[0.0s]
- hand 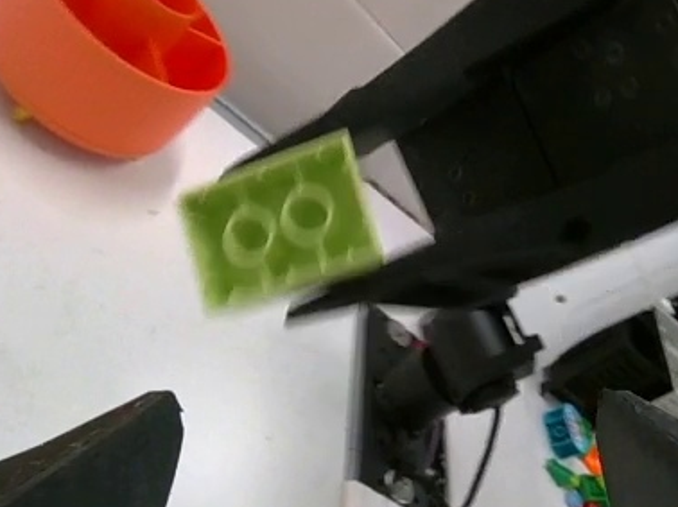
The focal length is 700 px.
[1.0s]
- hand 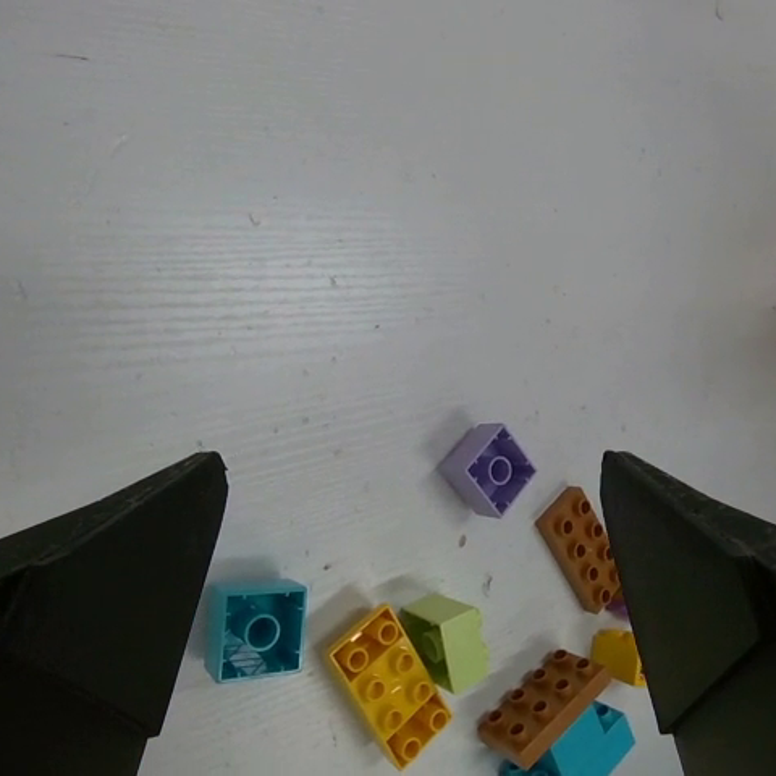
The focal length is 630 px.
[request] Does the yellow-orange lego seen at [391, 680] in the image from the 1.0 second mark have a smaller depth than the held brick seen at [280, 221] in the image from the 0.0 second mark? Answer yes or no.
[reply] no
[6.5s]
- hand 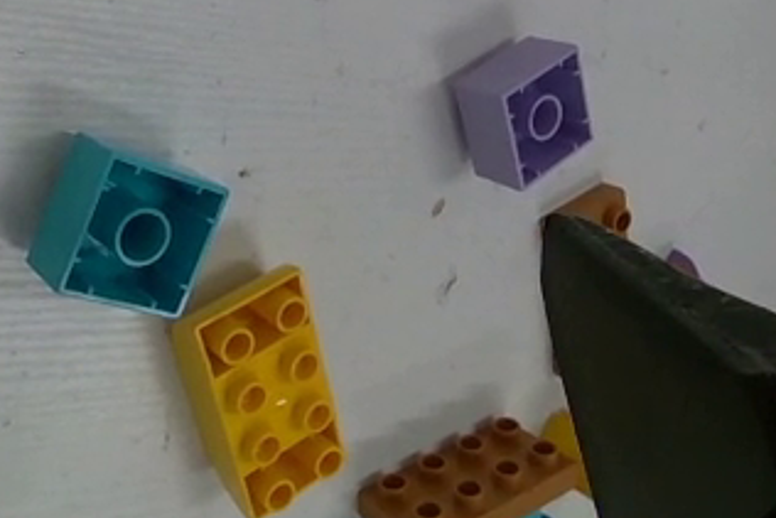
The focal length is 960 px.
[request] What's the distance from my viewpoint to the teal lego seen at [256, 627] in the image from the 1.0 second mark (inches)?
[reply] 9.1 inches
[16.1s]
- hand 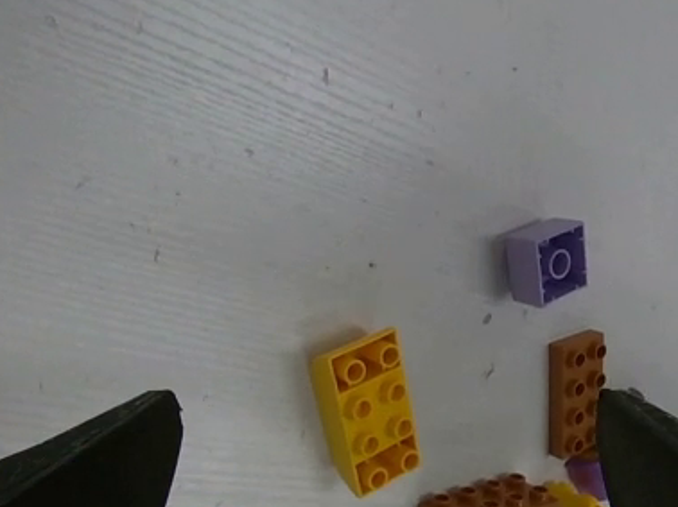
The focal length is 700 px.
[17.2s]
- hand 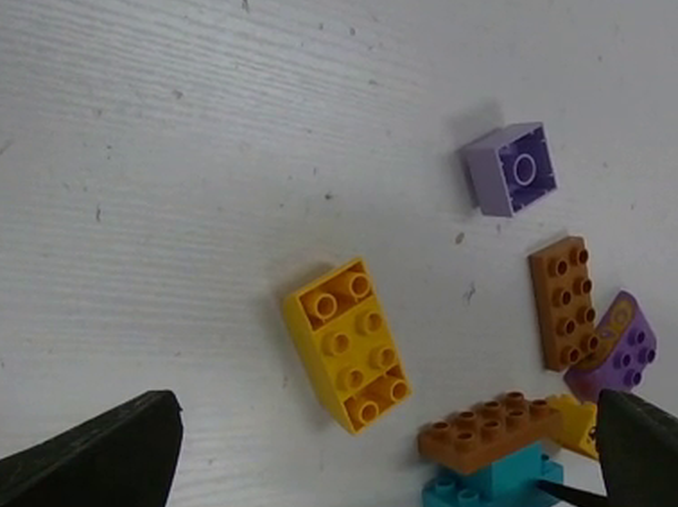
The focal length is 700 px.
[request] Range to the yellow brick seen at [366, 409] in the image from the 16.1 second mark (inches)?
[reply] 10.6 inches
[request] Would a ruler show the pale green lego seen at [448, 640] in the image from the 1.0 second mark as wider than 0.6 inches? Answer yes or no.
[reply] yes
